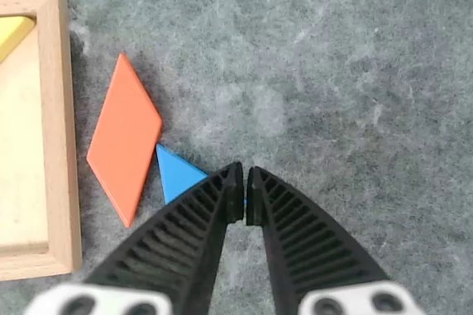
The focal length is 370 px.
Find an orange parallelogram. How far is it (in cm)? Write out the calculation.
Pixel: (125, 136)
Edges: (94, 131), (153, 149)
Size in the image = sqrt((153 - 94)**2 + (149 - 131)**2) = 62 px
Actual size ~ 2.6 cm
Distance = focal length * actual size / size in the image = 370 * 2.6 / 62 = 15.5 cm
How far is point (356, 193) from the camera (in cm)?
17.5
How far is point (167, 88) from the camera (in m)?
0.172
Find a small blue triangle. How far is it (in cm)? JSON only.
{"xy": [178, 175], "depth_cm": 16.3}
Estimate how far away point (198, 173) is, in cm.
16.3
